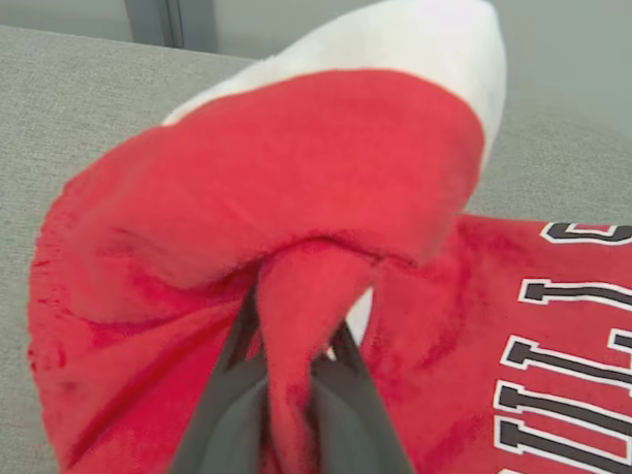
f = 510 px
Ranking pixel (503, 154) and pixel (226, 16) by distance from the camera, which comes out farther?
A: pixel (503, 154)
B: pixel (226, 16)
B: pixel (226, 16)
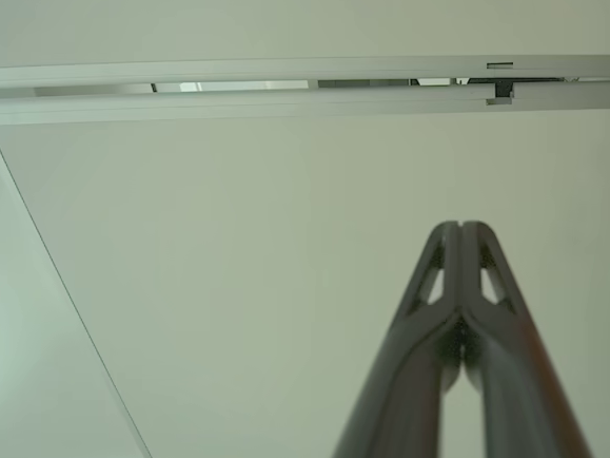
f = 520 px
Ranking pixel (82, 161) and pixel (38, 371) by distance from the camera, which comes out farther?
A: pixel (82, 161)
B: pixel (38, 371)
B: pixel (38, 371)
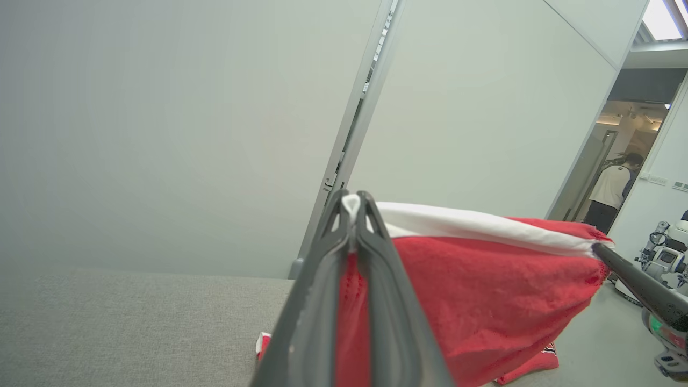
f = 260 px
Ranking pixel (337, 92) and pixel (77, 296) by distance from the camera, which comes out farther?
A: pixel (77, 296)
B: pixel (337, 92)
B: pixel (337, 92)
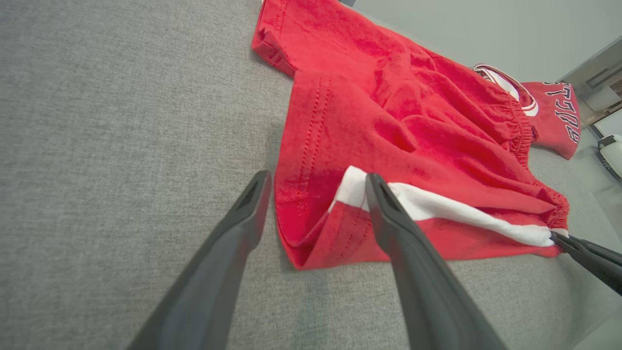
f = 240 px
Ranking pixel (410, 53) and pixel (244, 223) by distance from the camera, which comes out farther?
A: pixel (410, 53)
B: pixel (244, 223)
A: pixel (410, 53)
